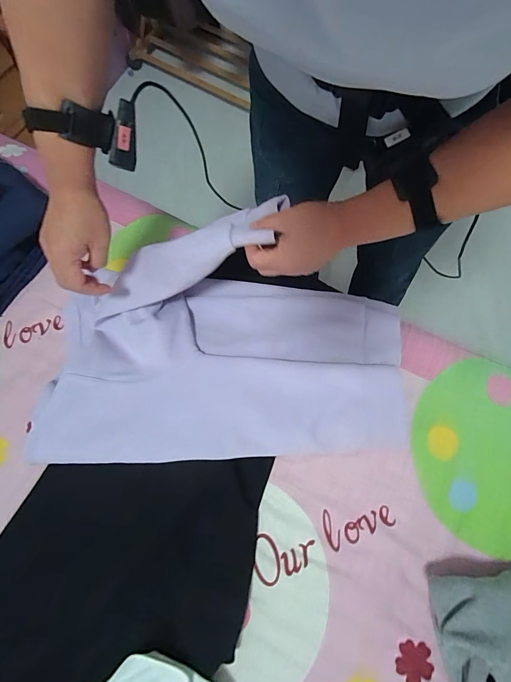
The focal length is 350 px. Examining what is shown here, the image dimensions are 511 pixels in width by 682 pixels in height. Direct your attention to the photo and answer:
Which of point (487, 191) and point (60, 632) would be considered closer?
point (487, 191)

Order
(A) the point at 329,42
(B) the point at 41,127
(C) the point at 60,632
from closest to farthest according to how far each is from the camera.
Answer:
1. (A) the point at 329,42
2. (B) the point at 41,127
3. (C) the point at 60,632

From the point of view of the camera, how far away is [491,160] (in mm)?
289

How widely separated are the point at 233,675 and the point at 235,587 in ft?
0.311

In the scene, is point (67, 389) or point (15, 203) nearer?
point (67, 389)

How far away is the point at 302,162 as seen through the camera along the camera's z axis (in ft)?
2.044

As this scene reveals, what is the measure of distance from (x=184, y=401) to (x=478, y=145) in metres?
0.444

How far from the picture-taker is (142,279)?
509 mm

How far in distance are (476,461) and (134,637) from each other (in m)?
0.509

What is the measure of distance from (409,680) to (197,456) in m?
0.382

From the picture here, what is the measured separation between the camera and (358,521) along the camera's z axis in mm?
506

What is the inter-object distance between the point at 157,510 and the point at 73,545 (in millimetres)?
102

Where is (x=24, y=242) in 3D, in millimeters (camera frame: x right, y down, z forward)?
(-403, -173, 631)

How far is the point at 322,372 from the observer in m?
0.517

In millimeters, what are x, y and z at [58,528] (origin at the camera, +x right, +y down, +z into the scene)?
(-248, 236, 471)

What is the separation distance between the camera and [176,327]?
1.737 feet

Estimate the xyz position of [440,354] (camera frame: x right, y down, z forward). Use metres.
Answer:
(0.307, 0.021, 0.576)

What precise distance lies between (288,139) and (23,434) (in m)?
0.635

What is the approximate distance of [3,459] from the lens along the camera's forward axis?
0.547 metres

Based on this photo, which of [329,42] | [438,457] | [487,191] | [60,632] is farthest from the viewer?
[438,457]

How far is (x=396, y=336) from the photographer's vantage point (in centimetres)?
53.1

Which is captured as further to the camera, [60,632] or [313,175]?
[313,175]

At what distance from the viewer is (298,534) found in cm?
50.9
